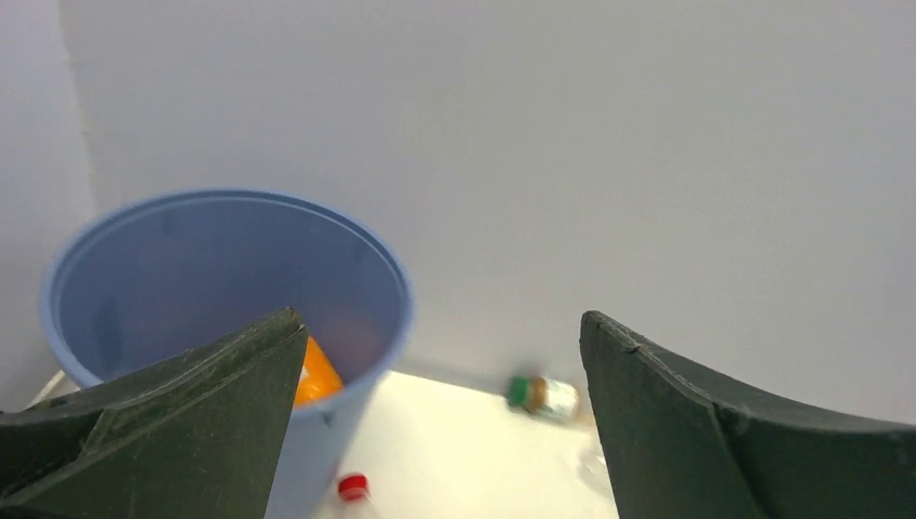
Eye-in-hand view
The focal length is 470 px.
Counting only the direction the gripper points, the blue bin at pixel (201,258) is ahead of the jaw tips by 192 millimeters.
The approach depth from the fingertips to the red cap at pixel (354,481) is about 49 millimeters.
To be in line with the red cap at pixel (354,481), the fingertips should slide 100 millimeters to the left.
The arm's lateral step to align the jaws with the blue bin at pixel (201,258) is 232 millimeters to the left.
